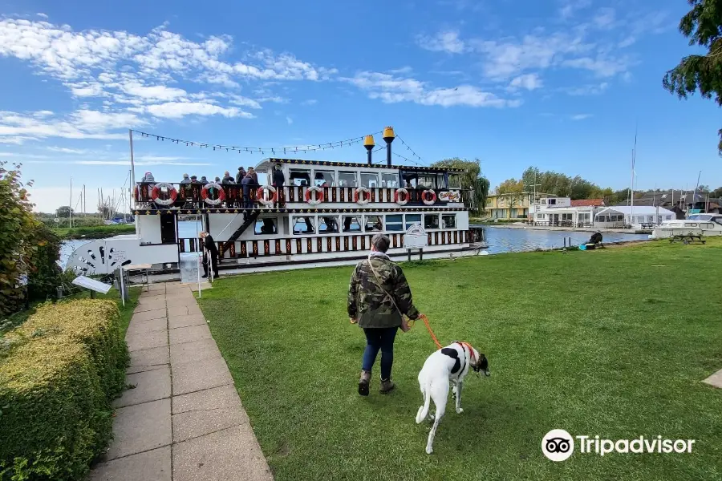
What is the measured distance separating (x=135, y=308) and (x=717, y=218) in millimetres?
61420

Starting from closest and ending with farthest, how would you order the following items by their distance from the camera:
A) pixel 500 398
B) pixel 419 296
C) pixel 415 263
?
pixel 500 398 → pixel 419 296 → pixel 415 263

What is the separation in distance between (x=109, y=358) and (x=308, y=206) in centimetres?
1121

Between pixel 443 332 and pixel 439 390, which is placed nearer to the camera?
pixel 439 390

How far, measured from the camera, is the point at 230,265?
1325 cm

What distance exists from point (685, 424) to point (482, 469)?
1.96 metres

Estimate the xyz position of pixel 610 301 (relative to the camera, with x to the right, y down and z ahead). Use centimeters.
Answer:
(535, 130, 773)

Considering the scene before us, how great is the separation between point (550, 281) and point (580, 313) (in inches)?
142

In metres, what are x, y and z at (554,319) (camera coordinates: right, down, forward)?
(3.48, 1.42, 6.49)

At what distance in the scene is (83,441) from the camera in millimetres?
2615

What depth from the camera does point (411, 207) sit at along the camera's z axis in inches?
675

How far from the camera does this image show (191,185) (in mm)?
12586

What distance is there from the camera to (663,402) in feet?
11.6

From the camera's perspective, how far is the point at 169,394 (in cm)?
413

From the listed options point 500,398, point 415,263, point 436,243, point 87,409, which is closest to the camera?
point 87,409

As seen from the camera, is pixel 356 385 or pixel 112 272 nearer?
pixel 356 385

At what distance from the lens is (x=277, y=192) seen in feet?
45.8

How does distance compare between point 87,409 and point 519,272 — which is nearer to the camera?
point 87,409

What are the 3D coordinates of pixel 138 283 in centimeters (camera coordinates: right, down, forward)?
(-754, 145, 1223)

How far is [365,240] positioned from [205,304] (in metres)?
8.83

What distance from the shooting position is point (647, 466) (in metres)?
2.72

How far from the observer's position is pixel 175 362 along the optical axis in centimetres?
501

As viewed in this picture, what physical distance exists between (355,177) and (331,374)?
41.2 feet
